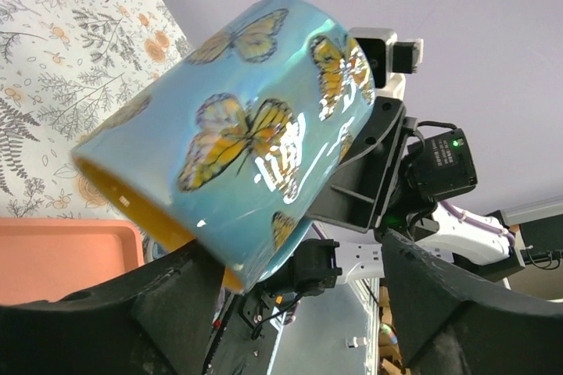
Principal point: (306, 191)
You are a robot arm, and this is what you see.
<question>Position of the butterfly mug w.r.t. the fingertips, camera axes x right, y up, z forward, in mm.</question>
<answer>[-17, 44, -35]</answer>
